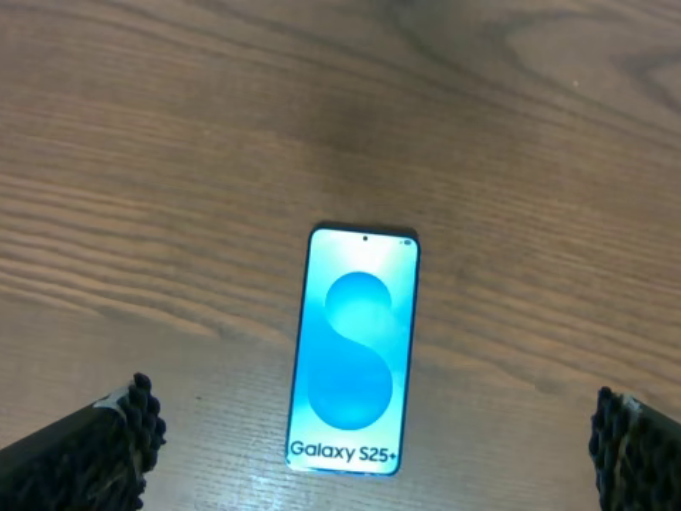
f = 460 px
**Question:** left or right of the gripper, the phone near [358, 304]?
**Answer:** left

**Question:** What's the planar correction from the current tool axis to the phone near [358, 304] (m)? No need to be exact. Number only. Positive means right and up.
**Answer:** (-0.01, -0.09)

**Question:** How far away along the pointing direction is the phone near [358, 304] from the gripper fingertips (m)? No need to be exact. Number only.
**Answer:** 0.19

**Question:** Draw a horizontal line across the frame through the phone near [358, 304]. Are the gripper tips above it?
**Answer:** no

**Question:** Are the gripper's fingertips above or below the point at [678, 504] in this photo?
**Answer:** above

